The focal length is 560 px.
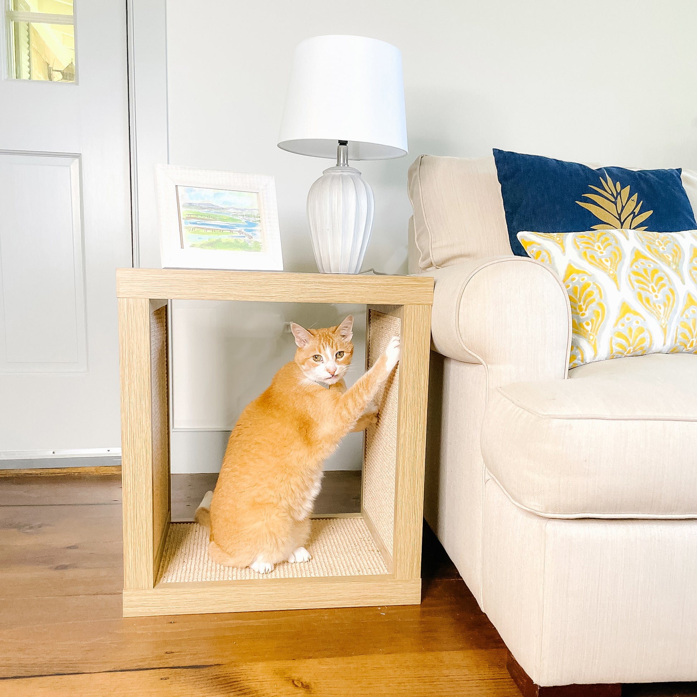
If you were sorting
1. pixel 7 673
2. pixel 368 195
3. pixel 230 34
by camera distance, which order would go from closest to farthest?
1. pixel 7 673
2. pixel 368 195
3. pixel 230 34

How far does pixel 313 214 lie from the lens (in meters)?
1.25

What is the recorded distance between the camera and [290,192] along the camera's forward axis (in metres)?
1.78

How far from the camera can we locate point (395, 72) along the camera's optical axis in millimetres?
1213

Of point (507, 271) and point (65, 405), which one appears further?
point (65, 405)

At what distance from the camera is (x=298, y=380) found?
1213 mm

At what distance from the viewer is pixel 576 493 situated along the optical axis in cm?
76

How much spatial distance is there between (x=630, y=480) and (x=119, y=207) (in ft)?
5.36

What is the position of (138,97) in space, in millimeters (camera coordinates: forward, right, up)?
(1685, -630, 753)

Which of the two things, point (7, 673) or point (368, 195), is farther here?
point (368, 195)

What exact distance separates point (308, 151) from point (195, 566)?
3.35 feet

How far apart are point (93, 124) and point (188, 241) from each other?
0.93m

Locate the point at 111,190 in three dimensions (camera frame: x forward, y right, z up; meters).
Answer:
(1.77, -0.75, 0.50)

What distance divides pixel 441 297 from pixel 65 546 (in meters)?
1.04

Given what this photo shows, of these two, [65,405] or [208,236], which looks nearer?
[208,236]

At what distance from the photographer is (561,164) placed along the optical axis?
131 cm

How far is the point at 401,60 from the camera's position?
1405 millimetres

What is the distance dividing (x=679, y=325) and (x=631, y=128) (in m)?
1.13

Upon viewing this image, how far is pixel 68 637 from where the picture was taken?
3.24 feet

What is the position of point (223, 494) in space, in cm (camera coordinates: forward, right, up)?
(116, -26, -30)

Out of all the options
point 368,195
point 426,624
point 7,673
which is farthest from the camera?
point 368,195

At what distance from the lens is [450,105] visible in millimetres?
1822

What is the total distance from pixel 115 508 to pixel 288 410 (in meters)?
0.71
